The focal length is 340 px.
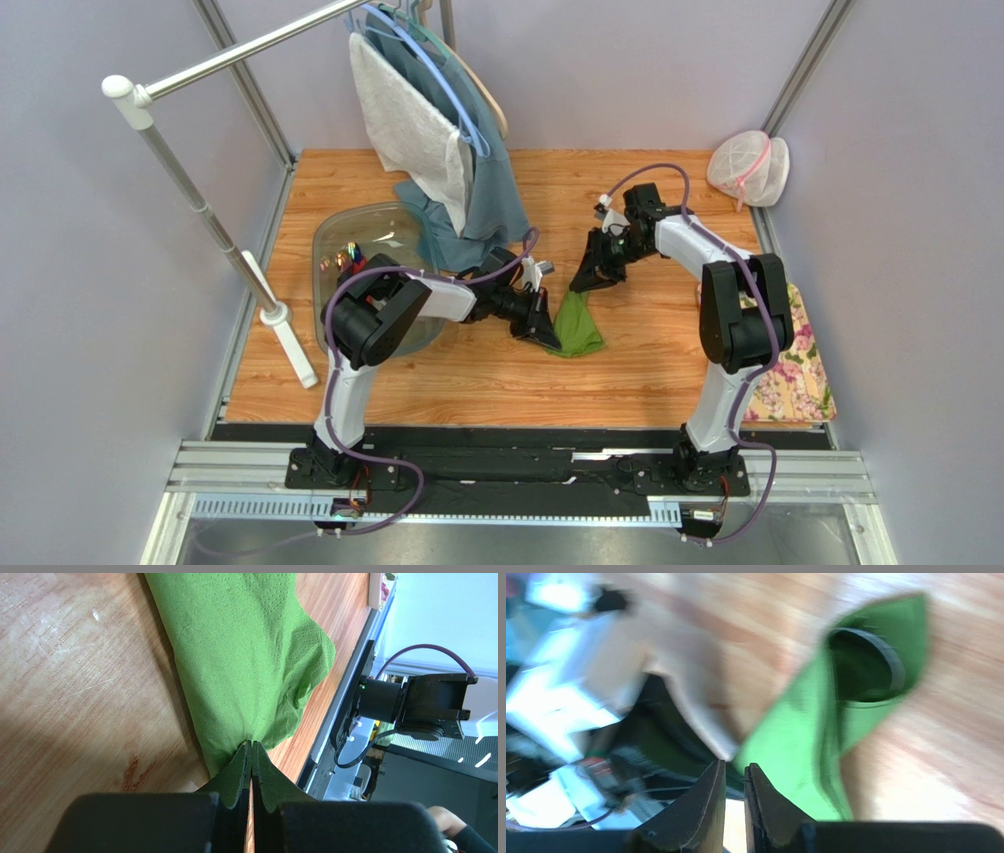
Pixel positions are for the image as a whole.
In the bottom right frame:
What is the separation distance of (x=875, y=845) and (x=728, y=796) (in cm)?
22.6

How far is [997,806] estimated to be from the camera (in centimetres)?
14.9

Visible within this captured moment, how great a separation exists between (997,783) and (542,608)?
0.45m

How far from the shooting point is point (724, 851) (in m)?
0.39

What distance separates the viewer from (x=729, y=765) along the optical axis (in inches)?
9.65

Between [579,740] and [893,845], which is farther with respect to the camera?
[579,740]

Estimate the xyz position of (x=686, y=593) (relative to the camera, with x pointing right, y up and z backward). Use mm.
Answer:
(-43, 75, -214)

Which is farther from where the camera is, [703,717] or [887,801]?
[703,717]

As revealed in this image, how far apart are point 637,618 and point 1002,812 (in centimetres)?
26.1

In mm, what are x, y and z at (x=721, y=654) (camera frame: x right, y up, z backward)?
(-22, 38, -220)

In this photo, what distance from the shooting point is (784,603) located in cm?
17.1

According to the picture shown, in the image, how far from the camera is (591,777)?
0.600 feet

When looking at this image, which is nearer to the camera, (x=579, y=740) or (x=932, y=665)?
(x=932, y=665)

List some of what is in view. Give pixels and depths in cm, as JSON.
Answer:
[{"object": "napkin roll", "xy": [797, 745], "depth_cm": 19.2}]

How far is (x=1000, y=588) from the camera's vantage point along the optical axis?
0.12 metres

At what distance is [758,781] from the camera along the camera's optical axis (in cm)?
11.4

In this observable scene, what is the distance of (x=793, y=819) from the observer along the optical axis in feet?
0.27

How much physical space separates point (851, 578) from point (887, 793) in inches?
4.41
